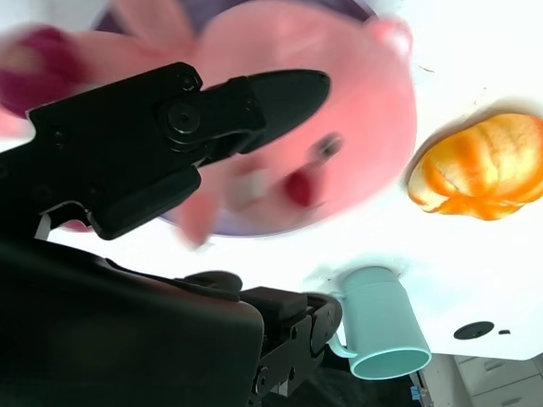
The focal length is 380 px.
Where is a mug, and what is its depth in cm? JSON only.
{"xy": [387, 346], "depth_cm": 33.4}
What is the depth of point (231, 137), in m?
0.091
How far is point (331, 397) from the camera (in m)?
0.818
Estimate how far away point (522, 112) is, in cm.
26.5
